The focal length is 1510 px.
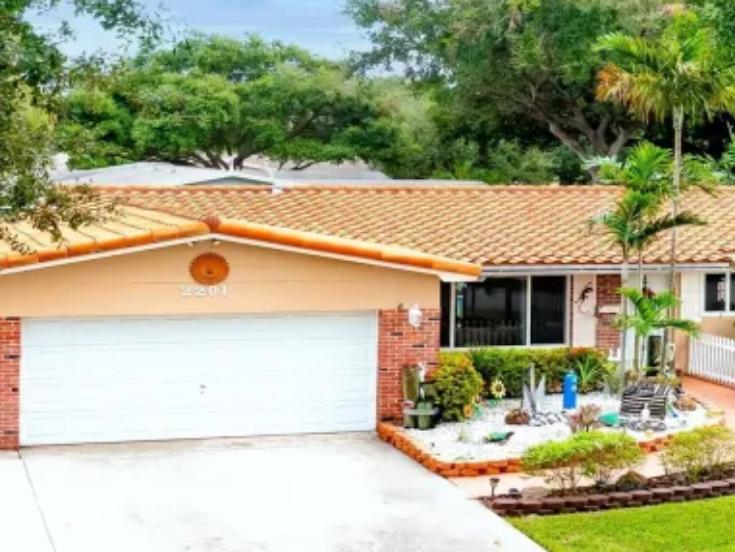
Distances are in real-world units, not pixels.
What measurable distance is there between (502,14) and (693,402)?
30216 millimetres

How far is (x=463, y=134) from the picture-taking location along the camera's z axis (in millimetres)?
54727

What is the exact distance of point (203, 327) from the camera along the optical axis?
69.6 ft

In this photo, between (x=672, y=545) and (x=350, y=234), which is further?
(x=350, y=234)

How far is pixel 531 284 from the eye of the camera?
81.7ft

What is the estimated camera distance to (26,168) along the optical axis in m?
11.7

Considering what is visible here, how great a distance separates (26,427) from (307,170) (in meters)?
27.8

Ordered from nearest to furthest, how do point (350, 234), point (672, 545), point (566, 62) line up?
point (672, 545) < point (350, 234) < point (566, 62)

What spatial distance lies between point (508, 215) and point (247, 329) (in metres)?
7.39

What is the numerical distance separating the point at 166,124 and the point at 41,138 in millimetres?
38955

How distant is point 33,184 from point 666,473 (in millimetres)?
9466

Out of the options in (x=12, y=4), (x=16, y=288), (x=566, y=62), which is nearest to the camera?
(x=12, y=4)

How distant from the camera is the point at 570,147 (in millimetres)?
52921

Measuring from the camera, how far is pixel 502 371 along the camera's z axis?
23552mm

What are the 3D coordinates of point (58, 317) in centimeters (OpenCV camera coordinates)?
(-407, 54, 2055)

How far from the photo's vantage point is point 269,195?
27827 mm

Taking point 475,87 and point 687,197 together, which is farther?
point 475,87

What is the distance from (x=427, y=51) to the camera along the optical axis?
6034 cm

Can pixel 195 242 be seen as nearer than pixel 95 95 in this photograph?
No

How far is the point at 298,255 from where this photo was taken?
69.7ft

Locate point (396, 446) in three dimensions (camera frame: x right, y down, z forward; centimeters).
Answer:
(40, 233, 2076)

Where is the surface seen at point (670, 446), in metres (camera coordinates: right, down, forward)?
(3.67, 2.08, 18.16)

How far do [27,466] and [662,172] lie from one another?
406 inches
